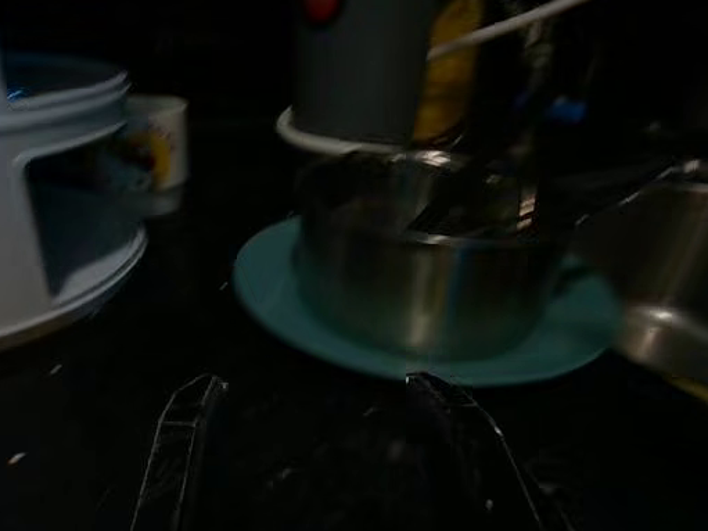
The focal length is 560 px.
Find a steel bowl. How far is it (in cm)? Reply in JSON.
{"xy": [360, 193], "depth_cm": 34.0}
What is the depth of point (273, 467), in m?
0.22
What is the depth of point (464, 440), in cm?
8.9
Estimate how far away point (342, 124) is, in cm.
46.7
